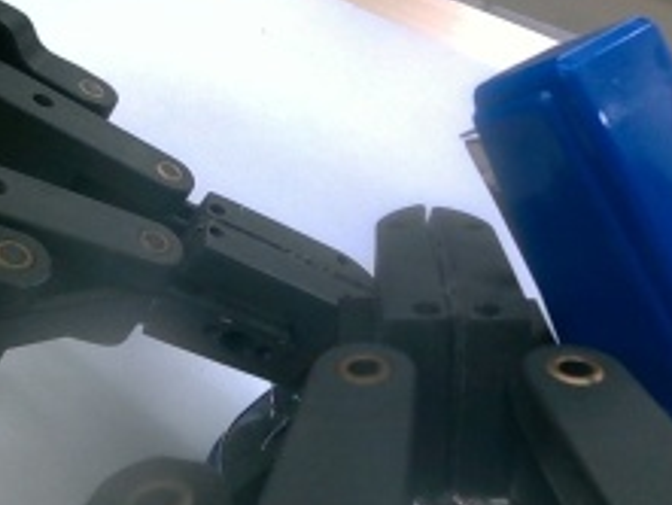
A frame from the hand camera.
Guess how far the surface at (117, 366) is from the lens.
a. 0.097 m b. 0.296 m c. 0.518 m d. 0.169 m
d
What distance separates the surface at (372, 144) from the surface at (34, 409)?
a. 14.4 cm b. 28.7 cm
a
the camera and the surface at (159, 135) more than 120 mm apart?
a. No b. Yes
b
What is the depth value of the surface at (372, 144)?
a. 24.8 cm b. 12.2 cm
a
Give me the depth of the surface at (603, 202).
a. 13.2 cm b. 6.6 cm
b
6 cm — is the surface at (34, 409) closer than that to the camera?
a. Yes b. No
b
